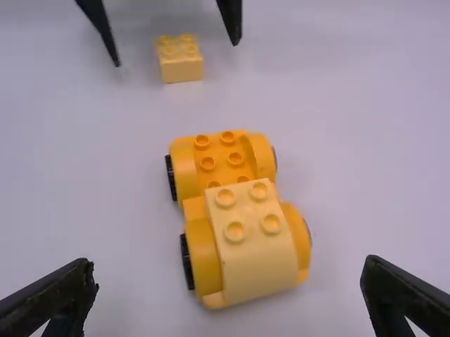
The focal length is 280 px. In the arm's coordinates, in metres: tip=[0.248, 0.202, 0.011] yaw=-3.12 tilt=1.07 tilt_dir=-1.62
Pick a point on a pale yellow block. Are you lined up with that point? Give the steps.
Pale yellow block: at (252, 233)
Going straight down, the gripper lands at: (223, 284)
Offset right in the image ≈ 0.011 m
Offset up in the image ≈ 0.019 m
Image right, in the arm's axes = (cos(yaw), sin(yaw)) = (cos(-3.12), sin(-3.12)) = (-1.000, -0.022)
Image up, in the arm's axes = (-sin(yaw), cos(yaw)) = (0.022, -1.000)
Move = offset right · image right + offset up · image up = 0.011 · (-1.000, -0.022) + 0.019 · (0.022, -1.000) = (-0.011, -0.019) m
Goal = tip + move = (0.248, 0.202) + (-0.011, -0.019) = (0.237, 0.183) m
Length of the move = √((-0.011)² + (-0.019)²) = 0.022 m
Lined up (within 0.02 m)? 0.022 ≥ 0.02, so no
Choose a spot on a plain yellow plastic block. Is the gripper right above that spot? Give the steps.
Plain yellow plastic block: at (180, 56)
Going straight down, the gripper lands at: (223, 284)
Offset right in the image ≈ -0.031 m
Offset up in the image ≈ 0.168 m
Image right, in the arm's axes = (cos(yaw), sin(yaw)) = (cos(-3.12), sin(-3.12)) = (-1.000, -0.022)
Image up, in the arm's axes = (-sin(yaw), cos(yaw)) = (0.022, -1.000)
Move = offset right · image right + offset up · image up = -0.031 · (-1.000, -0.022) + 0.168 · (0.022, -1.000) = (0.035, -0.167) m
Goal = tip + move = (0.248, 0.202) + (0.035, -0.167) = (0.283, 0.035) m
Length of the move = √(0.035² + (-0.167)²) = 0.171 m
Lined up (within 0.02 m)? 0.171 ≥ 0.02, so no
